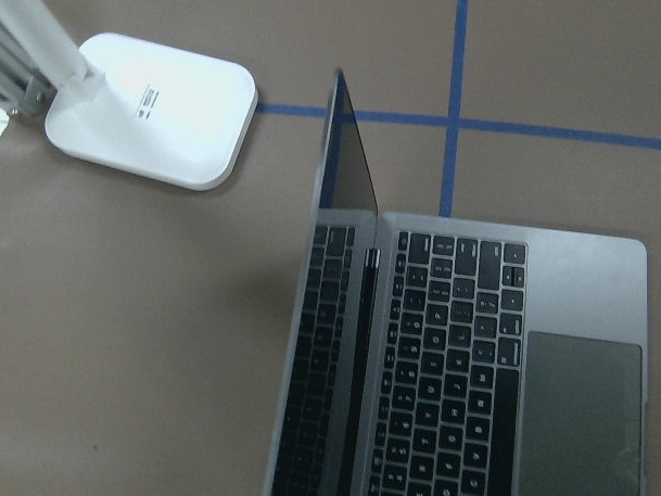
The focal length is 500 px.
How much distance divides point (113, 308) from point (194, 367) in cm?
8.5

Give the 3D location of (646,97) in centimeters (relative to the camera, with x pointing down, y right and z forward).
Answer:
(-13.1, 27.4, 43.5)

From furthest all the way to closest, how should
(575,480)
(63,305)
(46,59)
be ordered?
(63,305) > (46,59) > (575,480)

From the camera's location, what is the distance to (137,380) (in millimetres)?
397

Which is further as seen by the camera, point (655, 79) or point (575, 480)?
point (655, 79)

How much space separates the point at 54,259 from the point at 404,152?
1.019 feet

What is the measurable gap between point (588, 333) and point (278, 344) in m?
0.239

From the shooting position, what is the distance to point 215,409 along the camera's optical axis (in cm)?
38.8

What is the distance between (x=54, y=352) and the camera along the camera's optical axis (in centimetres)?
40.6

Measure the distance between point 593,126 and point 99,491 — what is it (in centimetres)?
49.5

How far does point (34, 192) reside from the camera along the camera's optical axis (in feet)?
1.453

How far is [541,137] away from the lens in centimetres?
43.1

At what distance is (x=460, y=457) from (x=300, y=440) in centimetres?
18.0

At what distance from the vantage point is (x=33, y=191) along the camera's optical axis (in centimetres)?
44.3

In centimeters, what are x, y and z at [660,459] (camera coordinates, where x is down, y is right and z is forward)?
(15.5, 24.1, 36.2)

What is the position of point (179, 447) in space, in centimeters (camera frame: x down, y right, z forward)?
(15.2, -11.5, 38.2)

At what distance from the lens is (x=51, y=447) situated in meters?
0.387

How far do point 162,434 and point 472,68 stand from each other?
0.402m

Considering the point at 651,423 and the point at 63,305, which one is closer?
the point at 651,423

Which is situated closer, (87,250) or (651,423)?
(651,423)

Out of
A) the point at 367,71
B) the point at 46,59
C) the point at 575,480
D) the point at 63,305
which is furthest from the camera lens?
the point at 367,71

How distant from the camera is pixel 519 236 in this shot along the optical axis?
40.5cm

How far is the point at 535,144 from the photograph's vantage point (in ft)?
1.410
